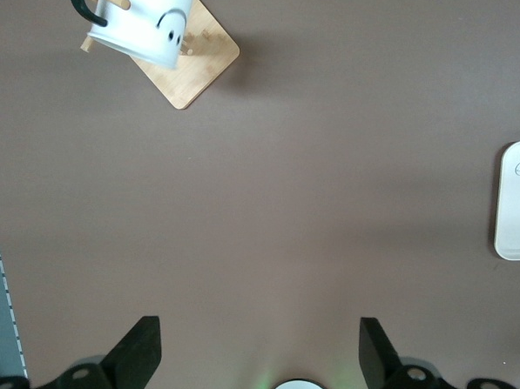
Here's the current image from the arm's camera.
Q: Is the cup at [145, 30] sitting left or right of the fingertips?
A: left
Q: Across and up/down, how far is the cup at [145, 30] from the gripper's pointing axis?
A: left by 12.9 centimeters, up by 22.7 centimeters
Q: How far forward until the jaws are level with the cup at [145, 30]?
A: 19.9 centimeters
